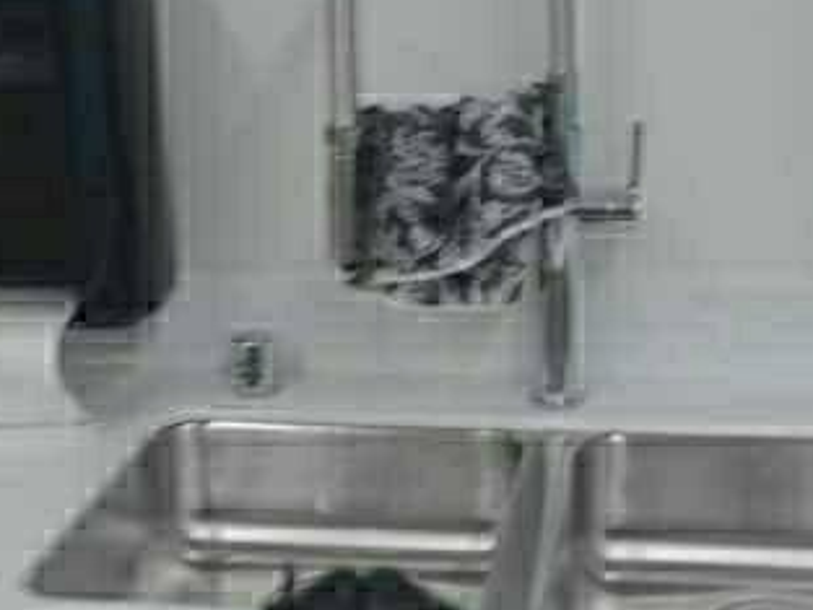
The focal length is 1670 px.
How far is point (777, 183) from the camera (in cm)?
139.9
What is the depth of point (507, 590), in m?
1.154
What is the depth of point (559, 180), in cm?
131.9
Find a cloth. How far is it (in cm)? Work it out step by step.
Position in the image: (463, 180)
Endpoints: (362, 203), (572, 191)
Apparent size = sqrt((572 - 362)^2 + (203 - 191)^2) = 210 px
Real size ≈ 17.3 cm
Distance = focal length * real size / apparent size = 1670 * 17.3 / 210 = 137.6 cm
